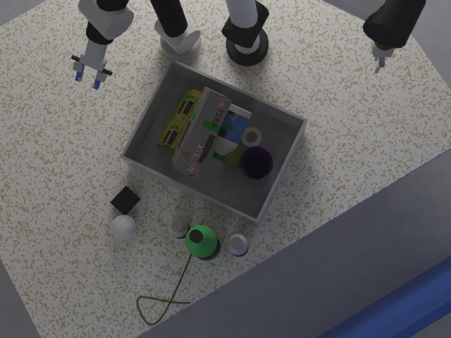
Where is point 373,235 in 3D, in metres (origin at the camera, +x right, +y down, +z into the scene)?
(0.525, 0.236, 2.441)

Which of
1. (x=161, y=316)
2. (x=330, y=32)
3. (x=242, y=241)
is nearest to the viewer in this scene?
(x=242, y=241)

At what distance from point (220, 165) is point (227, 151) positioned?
106 mm

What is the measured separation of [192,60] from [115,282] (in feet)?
2.16

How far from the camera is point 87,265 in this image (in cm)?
187.3

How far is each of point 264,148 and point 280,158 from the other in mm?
53

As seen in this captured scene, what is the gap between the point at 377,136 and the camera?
1.89 metres

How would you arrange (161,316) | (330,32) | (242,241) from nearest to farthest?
(242,241) → (161,316) → (330,32)

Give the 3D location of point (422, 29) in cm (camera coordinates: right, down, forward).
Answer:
(73.7, -52.3, 258.0)

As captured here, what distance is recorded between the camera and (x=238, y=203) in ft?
6.16

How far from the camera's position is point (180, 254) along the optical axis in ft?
6.12

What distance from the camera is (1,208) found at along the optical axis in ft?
6.30

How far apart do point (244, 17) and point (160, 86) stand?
308 mm

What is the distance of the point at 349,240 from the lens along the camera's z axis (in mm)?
2443

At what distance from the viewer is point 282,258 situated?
244.5 cm

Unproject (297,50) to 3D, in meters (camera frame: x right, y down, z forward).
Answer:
(0.203, -0.337, 1.957)

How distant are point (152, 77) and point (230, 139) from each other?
0.34 m

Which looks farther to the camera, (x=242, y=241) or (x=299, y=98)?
(x=299, y=98)

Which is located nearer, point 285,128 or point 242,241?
point 242,241

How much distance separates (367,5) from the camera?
1.35m

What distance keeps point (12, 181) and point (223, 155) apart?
1.994ft

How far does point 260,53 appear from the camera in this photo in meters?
1.93
